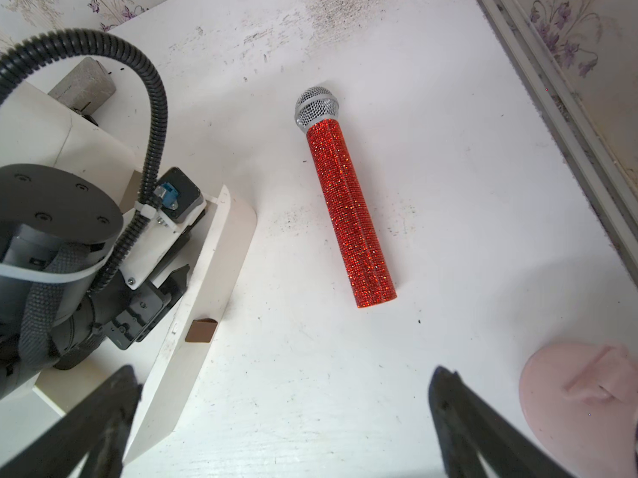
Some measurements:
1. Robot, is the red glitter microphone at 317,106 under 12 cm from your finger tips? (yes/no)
no
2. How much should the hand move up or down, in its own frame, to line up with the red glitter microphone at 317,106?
5.1 cm up
